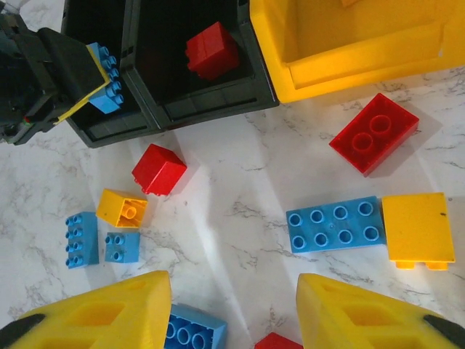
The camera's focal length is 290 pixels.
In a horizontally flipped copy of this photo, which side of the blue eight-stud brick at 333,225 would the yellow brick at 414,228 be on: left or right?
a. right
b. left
b.

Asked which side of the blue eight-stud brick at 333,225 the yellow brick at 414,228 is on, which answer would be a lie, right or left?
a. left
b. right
a.

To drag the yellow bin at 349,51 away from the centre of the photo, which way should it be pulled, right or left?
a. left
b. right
b.

